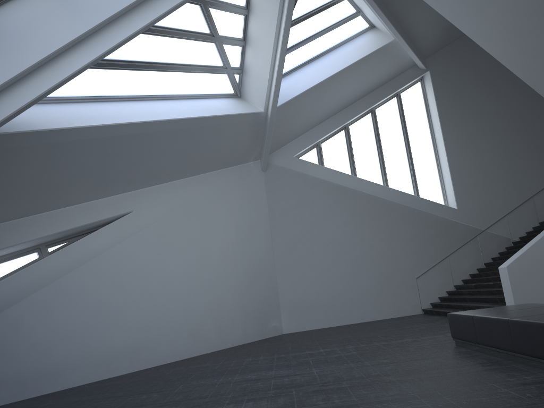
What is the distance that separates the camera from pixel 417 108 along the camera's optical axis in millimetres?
19648

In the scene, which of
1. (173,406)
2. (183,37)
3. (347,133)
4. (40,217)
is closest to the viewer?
(173,406)

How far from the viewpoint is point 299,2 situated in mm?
14408

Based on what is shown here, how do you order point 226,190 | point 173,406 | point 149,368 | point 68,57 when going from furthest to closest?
1. point 226,190
2. point 149,368
3. point 68,57
4. point 173,406

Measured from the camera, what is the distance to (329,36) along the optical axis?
16372 mm

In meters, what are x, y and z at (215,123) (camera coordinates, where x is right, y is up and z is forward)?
(-1.56, 2.22, 12.98)

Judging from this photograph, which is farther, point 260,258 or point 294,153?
point 294,153

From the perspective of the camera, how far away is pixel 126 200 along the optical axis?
11.4m

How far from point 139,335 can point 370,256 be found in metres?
9.15

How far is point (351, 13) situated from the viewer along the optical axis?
16316 millimetres

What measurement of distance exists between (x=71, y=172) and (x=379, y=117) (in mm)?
12957

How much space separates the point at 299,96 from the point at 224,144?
3.39 meters

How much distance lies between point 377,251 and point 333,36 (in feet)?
25.6

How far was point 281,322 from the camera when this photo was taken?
1561cm

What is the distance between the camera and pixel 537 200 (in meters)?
19.4

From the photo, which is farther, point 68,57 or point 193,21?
point 193,21

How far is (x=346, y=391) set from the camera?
5.72 m

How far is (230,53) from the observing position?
13660mm

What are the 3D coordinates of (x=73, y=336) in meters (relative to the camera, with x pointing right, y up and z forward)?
(-3.91, -2.59, 9.25)

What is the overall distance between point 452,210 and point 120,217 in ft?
41.7

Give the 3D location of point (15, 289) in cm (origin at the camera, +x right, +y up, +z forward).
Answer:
(-466, -155, 856)

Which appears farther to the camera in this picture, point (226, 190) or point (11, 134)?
point (226, 190)

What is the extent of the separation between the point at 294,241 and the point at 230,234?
296 cm
